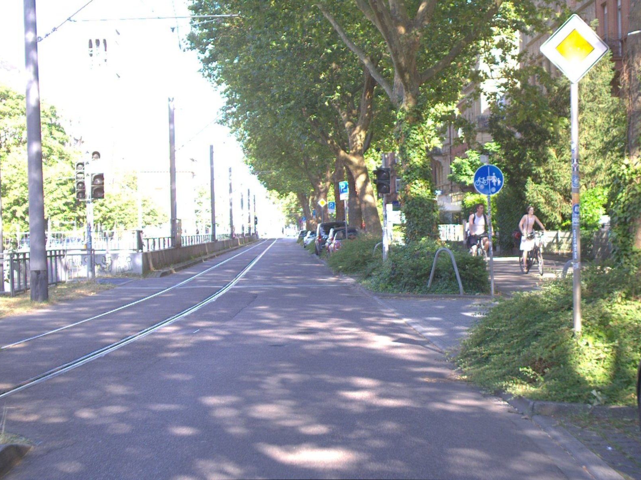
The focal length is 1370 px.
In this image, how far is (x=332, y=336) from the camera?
20.1 metres

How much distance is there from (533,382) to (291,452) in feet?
7.83

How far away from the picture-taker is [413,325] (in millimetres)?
22186

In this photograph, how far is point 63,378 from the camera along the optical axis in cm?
1460

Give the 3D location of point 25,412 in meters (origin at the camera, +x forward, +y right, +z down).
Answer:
(11.75, -2.53, 1.47)

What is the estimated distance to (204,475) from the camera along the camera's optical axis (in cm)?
857

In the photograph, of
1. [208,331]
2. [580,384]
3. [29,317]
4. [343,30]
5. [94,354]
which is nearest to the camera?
[580,384]

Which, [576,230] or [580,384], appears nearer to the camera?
[580,384]

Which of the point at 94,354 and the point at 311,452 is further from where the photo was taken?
the point at 94,354

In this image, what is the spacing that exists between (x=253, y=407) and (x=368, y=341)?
7.28 meters

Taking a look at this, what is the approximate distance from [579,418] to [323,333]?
10389 millimetres

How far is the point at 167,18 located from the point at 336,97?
20.4 m

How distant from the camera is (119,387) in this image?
1358 centimetres

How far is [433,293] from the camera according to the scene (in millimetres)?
28183

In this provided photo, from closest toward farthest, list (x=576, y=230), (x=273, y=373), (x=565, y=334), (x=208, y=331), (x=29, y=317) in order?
(x=565, y=334), (x=273, y=373), (x=208, y=331), (x=29, y=317), (x=576, y=230)

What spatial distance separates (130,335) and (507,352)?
8.68 meters

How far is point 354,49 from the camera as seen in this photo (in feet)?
146

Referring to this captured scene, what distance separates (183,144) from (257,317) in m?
33.7

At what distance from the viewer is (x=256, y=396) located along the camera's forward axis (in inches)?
506

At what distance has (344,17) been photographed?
38.7 m

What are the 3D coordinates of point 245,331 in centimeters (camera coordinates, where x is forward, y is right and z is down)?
(2135, -117, 142)

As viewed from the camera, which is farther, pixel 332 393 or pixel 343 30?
pixel 343 30

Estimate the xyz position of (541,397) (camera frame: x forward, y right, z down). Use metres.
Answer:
(11.24, 1.81, 1.28)
